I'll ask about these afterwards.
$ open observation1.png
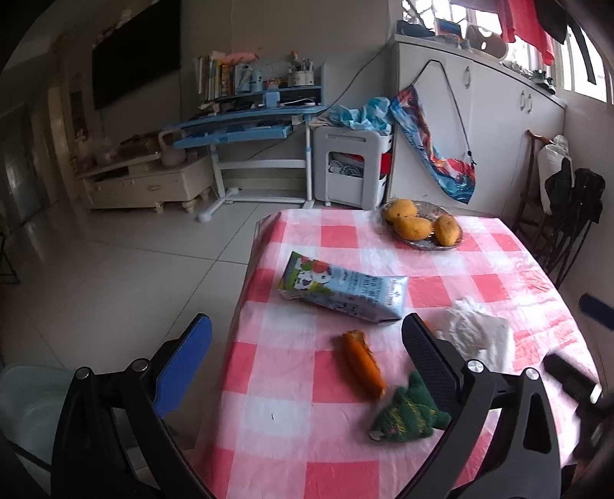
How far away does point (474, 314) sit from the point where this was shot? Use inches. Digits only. 7.9
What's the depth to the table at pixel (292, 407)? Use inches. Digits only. 6.5
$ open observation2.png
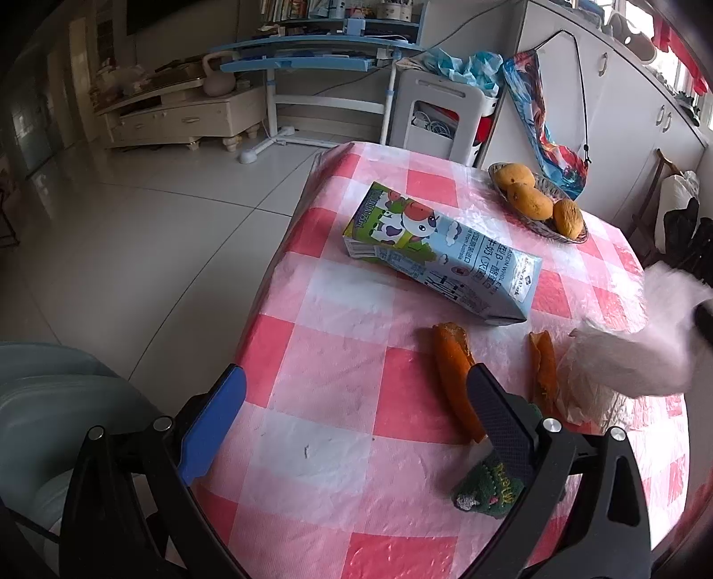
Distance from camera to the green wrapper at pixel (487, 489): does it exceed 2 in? yes
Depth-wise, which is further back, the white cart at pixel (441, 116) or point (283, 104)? point (283, 104)
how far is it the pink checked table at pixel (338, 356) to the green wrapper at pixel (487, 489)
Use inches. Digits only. 4.3
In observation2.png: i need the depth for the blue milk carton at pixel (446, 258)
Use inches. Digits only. 5.7
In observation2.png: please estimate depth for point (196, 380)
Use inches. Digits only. 20.7
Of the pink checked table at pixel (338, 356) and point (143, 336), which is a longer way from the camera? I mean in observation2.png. point (143, 336)
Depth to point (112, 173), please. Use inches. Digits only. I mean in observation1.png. 54.7
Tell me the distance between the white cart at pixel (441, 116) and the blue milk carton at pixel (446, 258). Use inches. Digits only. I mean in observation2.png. 41.4
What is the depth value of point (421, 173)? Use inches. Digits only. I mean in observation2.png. 11.3
